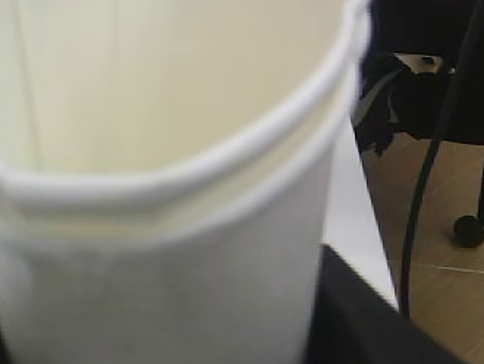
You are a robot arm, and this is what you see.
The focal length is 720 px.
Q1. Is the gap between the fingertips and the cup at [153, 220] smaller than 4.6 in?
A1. yes

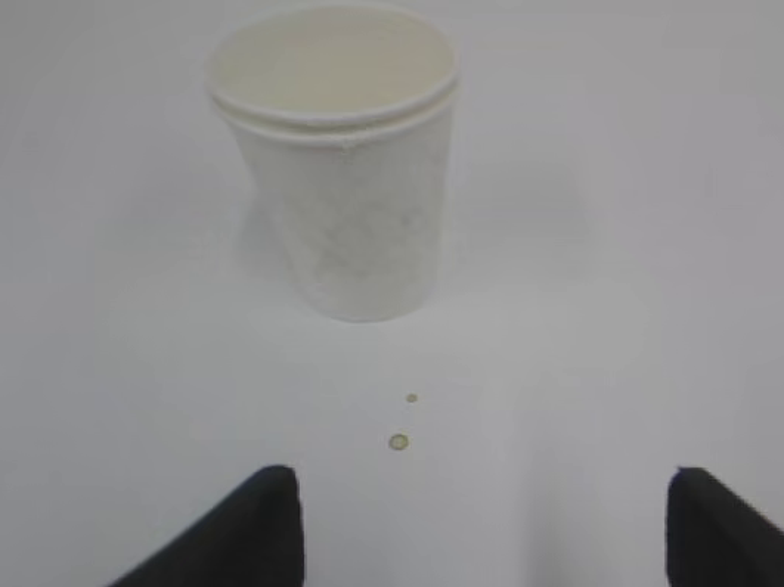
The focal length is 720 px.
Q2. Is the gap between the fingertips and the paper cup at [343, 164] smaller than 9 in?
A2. yes

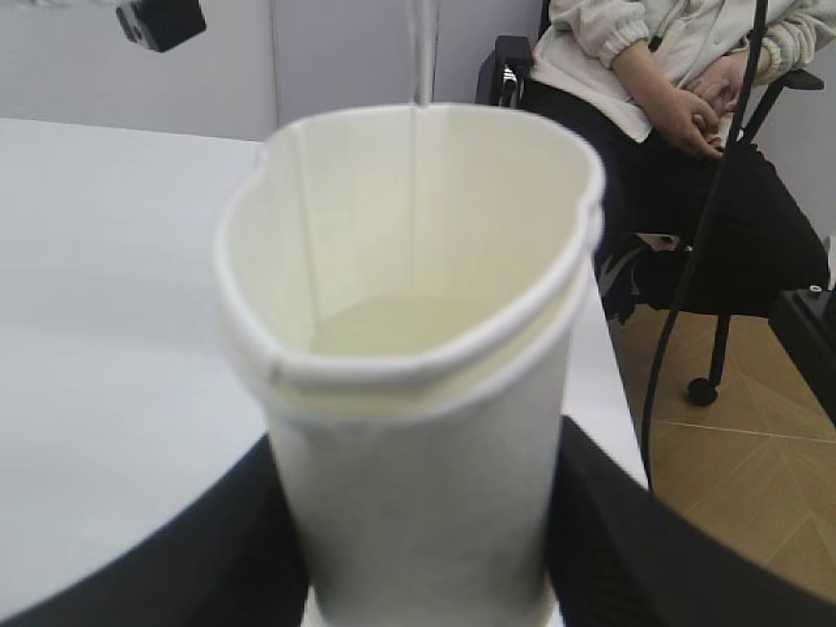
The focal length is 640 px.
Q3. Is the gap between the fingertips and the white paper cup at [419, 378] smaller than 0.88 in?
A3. no

